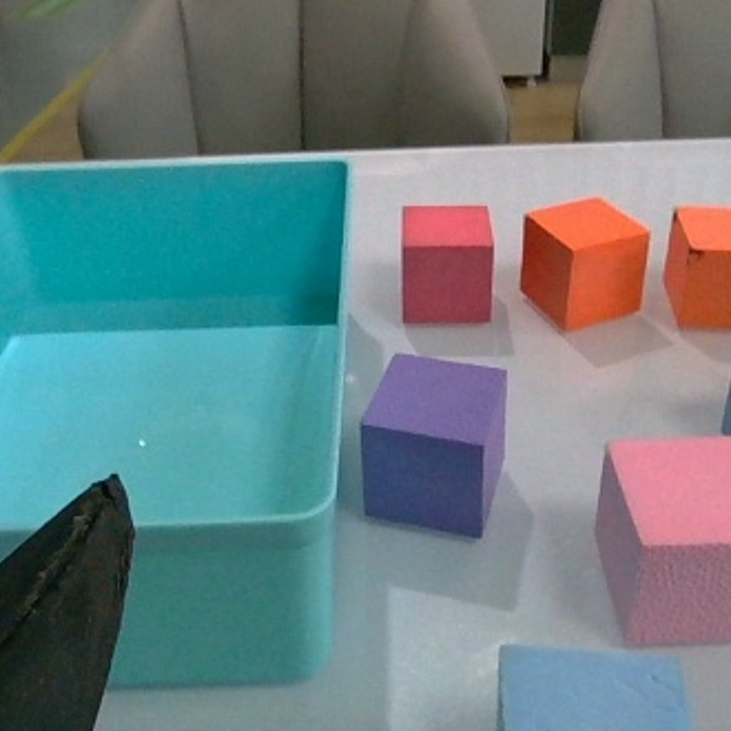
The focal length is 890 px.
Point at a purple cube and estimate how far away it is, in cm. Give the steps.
Location: (433, 424)
Opposite edges: (419, 526), (445, 362)
Size in the image = sqrt((445 - 419)^2 + (526 - 362)^2) = 166 px
Real size ≈ 8.0 cm
Depth = focal length * real size / size in the image = 890 * 8.0 / 166 = 42.9 cm
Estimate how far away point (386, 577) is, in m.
0.408
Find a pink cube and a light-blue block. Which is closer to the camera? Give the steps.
Pink cube: pixel (692, 534), depth ≈ 34.2 cm
Light-blue block: pixel (594, 723), depth ≈ 27.6 cm
Depths: 27.6 < 34.2
Answer: light-blue block
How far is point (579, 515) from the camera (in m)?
0.439
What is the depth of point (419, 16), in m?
0.973
